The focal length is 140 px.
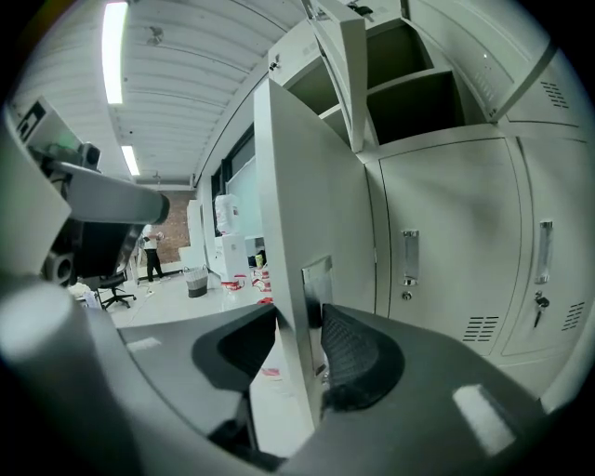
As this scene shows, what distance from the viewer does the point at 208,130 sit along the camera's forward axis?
2.019m

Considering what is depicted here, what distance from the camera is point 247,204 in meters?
2.186

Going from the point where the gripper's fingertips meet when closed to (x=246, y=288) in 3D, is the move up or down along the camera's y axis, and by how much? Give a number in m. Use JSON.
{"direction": "down", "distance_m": 0.297}

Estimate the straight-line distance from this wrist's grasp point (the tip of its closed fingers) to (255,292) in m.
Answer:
0.817

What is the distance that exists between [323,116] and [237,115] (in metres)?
2.195

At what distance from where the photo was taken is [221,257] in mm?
1426

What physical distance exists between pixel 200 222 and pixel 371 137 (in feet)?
13.472

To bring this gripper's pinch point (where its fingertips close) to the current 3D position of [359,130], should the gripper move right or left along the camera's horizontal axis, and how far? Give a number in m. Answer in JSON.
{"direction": "right", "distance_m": 0.111}

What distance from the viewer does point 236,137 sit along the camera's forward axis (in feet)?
6.899

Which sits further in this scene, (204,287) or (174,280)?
(174,280)

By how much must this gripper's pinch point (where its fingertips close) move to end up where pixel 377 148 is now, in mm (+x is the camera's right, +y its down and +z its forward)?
(164, -229, 128)

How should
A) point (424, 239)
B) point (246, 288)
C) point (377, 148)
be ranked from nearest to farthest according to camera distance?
point (424, 239) < point (377, 148) < point (246, 288)

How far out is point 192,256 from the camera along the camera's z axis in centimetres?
311.1

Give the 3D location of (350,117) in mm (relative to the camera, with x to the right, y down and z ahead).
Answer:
(115, -271, 256)

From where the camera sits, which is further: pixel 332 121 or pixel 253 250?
pixel 253 250

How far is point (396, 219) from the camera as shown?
23.4 centimetres

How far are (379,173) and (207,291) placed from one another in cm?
271.6

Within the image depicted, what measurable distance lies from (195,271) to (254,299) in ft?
5.412

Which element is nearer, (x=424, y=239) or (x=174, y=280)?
(x=424, y=239)

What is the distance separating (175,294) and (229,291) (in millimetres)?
2089

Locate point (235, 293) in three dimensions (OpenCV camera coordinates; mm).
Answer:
(-430, 386, 855)

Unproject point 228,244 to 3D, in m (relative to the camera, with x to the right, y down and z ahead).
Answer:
(-0.770, 0.099, 1.413)

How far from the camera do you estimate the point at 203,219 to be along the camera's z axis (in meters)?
3.229

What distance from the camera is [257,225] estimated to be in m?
2.033

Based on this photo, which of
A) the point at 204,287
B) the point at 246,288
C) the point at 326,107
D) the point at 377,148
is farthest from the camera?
the point at 204,287

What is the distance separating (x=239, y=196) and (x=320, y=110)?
220.4 centimetres

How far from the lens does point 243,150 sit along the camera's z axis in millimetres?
2318
